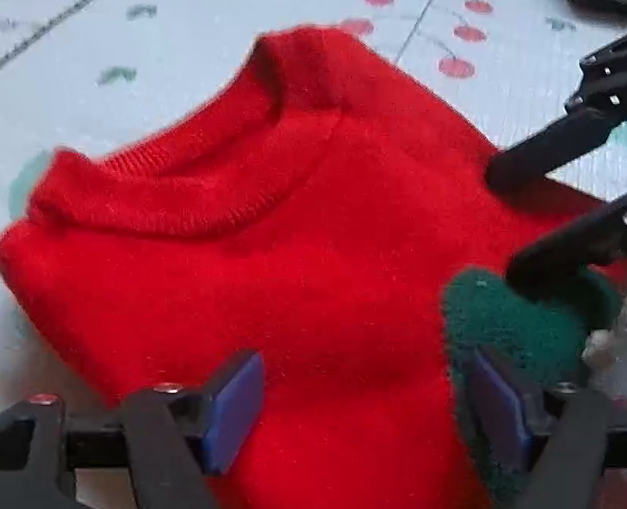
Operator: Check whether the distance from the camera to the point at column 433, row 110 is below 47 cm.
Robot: Yes
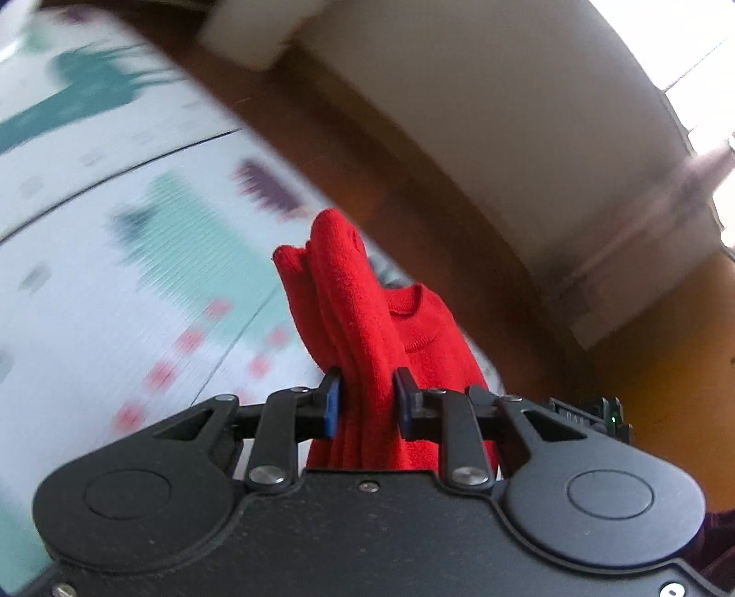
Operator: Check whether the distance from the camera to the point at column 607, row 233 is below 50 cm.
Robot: No
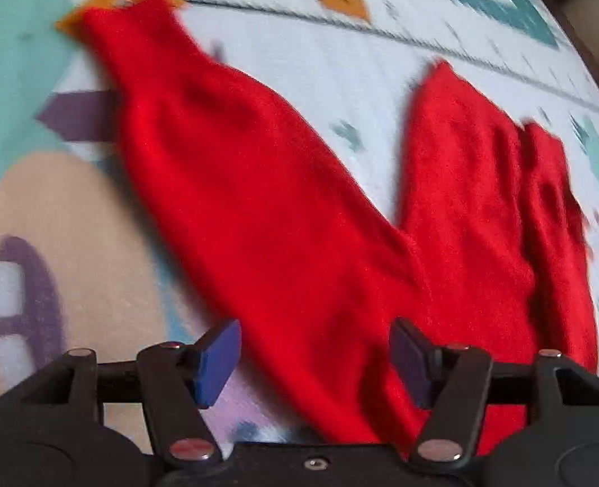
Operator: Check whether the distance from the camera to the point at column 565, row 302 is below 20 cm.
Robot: No
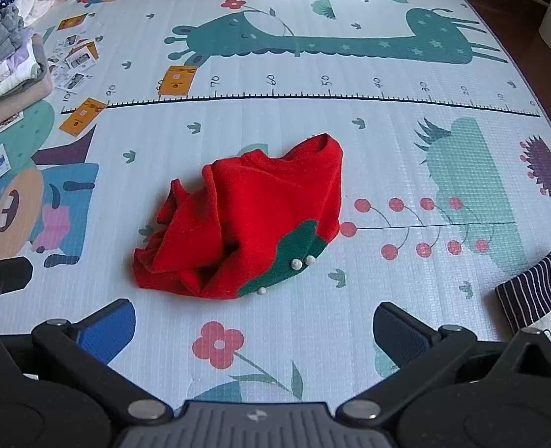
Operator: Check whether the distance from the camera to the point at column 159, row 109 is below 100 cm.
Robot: Yes
